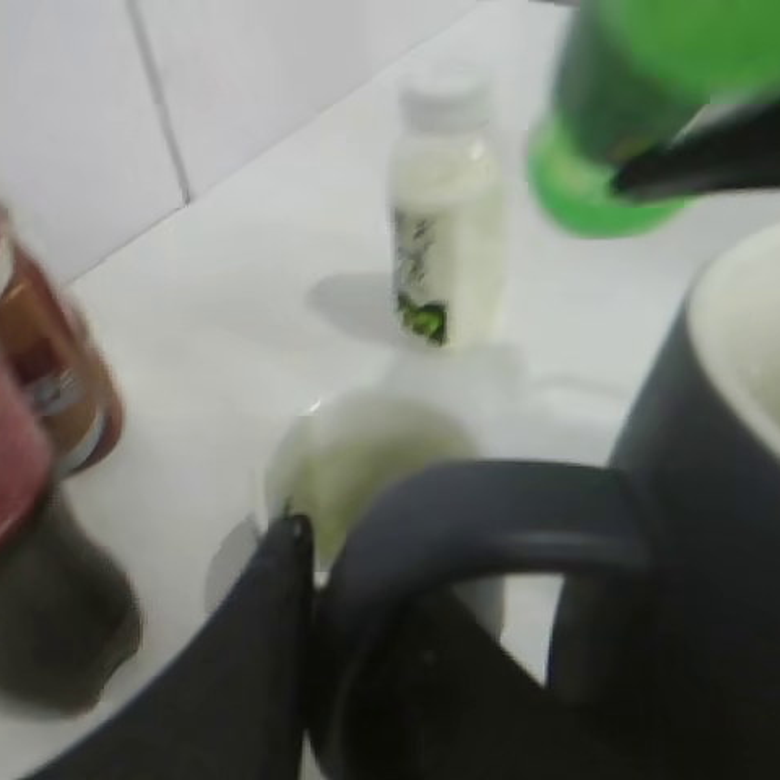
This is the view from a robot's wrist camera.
how wide is the small white bottle, more than 100 mm? Return a boolean. Answer: False
